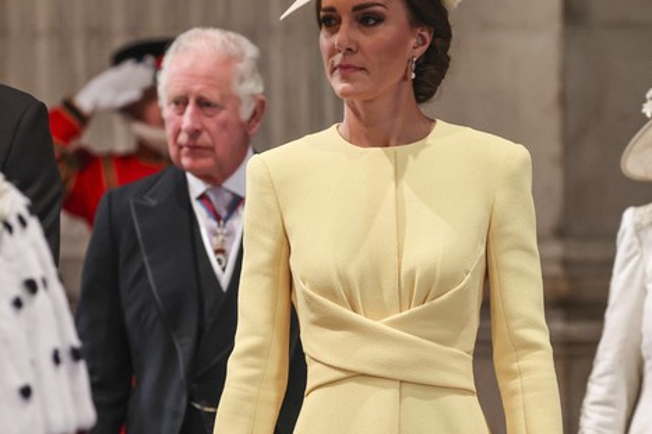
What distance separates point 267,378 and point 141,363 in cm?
225

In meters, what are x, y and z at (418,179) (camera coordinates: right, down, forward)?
(0.16, -0.07, 7.66)

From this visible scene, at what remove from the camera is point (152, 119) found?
15.0 m

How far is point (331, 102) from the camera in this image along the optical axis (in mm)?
16256

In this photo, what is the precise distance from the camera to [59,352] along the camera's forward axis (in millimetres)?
5453

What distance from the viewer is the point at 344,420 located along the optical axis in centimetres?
751

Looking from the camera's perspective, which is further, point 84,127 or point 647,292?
point 84,127

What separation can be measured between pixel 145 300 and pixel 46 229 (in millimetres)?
2259

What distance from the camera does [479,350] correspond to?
48.5ft

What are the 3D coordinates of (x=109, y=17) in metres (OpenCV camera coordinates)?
(-0.81, -0.75, 16.21)

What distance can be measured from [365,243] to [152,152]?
749 cm

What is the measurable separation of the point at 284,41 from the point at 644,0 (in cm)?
176

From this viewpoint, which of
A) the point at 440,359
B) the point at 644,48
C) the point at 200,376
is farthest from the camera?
the point at 644,48

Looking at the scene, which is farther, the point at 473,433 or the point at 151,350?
the point at 151,350

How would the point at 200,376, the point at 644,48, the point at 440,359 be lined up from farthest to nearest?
the point at 644,48
the point at 200,376
the point at 440,359

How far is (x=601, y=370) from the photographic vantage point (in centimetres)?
1057

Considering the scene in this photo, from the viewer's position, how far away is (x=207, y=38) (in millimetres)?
10588

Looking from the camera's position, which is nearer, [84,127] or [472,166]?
[472,166]

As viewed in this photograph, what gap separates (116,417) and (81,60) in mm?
6315

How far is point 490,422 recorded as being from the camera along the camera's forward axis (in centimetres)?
1482

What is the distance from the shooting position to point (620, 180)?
49.2 ft

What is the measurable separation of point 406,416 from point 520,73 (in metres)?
7.58

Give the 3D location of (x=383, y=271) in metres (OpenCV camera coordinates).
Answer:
(0.10, 0.09, 7.55)
